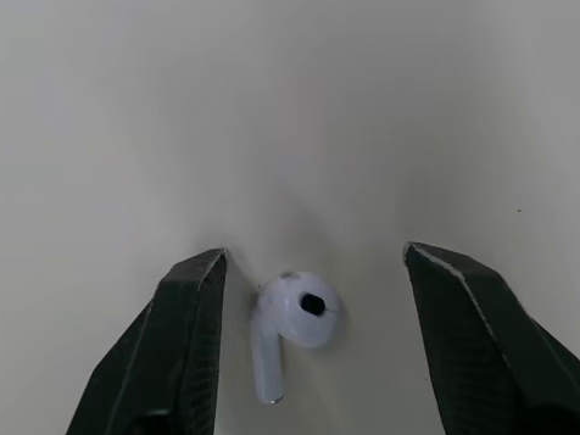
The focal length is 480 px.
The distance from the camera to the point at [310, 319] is 10.0 cm.
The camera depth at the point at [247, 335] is 10.3 cm.
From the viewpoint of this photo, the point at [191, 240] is 10.1 cm away.
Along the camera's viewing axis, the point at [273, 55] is 10.0 cm out.
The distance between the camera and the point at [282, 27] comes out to 9.9 cm.
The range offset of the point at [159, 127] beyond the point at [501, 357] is 3.5 cm.
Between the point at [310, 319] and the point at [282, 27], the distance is 6.2 cm.
